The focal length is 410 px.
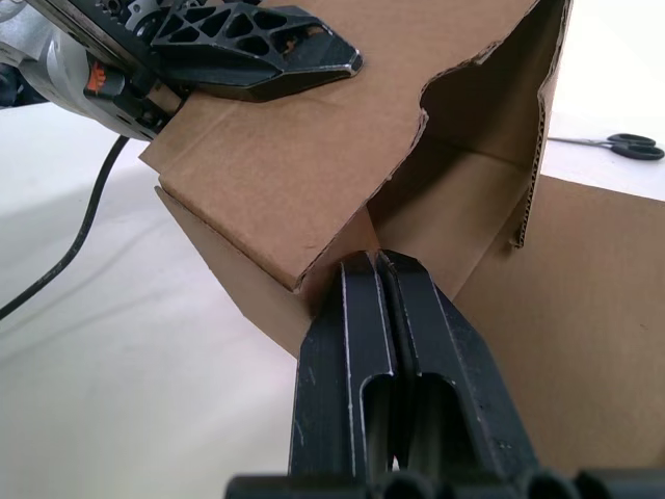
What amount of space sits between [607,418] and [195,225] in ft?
0.347

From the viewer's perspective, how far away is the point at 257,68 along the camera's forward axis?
0.102 meters

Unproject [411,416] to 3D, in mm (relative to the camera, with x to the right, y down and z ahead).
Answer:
(12, 26, 62)

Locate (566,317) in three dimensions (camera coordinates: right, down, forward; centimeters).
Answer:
(6.3, 2.0, 10.9)

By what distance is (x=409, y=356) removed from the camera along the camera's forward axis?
0.205 ft

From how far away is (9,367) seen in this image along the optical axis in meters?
0.215

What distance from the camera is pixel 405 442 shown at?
6.4 centimetres

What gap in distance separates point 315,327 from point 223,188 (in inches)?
1.60

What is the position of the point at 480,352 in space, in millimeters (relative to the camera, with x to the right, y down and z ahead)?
(23, 17, 64)

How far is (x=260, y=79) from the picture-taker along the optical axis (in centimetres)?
10.0

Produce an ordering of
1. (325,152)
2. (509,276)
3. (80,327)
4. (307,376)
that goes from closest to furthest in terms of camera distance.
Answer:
1. (307,376)
2. (325,152)
3. (509,276)
4. (80,327)

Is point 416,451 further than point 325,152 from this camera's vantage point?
No

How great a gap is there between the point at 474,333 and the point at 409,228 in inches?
3.36

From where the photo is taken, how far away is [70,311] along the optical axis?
0.241 m

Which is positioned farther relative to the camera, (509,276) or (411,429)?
(509,276)

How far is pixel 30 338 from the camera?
0.227m

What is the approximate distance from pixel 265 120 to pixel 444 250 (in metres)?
0.074

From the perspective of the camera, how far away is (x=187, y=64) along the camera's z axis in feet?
0.388

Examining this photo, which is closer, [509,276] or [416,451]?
[416,451]

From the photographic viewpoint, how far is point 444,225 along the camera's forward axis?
14.6 cm

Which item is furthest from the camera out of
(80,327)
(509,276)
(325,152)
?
(80,327)
